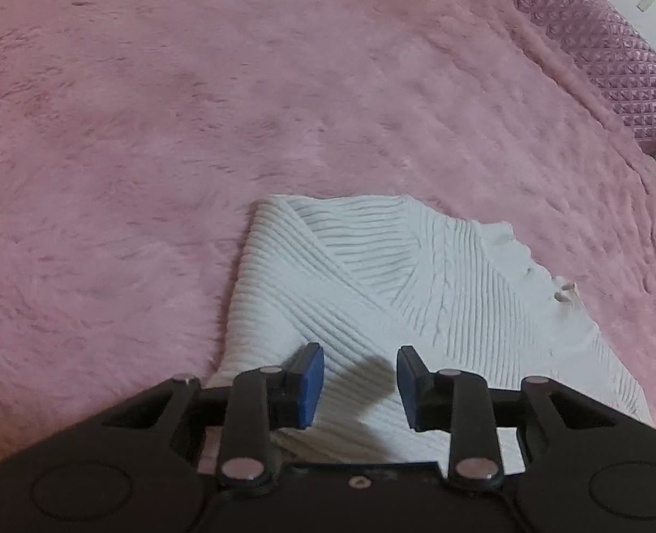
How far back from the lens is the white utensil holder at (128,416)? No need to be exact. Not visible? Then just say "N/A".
N/A
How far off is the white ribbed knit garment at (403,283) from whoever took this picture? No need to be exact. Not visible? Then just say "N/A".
Maybe 206 millimetres.
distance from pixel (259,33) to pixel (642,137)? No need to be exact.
~1427 millimetres
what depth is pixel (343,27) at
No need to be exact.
456 millimetres.
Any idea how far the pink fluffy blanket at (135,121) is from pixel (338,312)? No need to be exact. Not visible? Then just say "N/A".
approx 133 millimetres
